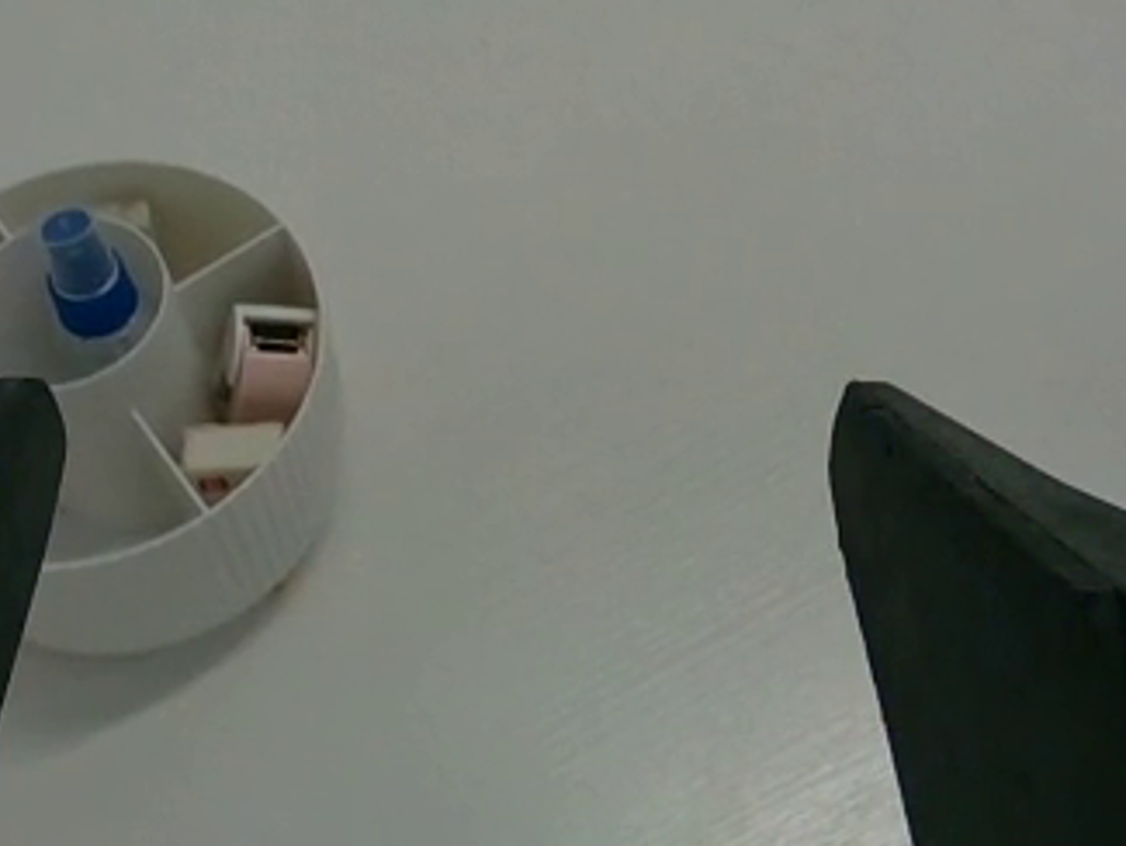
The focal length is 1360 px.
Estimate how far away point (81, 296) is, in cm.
37.2
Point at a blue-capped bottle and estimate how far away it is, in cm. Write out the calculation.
Location: (102, 306)
Endpoints: (53, 307), (122, 261)
Span in pixels = √((122 − 53)² + (307 − 261)²) = 83 px
Physical span ≈ 2.2 cm
Distance = focal length × physical span / span in pixels = 1360 × 2.2 / 83 = 36.0 cm
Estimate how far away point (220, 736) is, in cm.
43.3
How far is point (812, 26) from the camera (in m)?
0.61
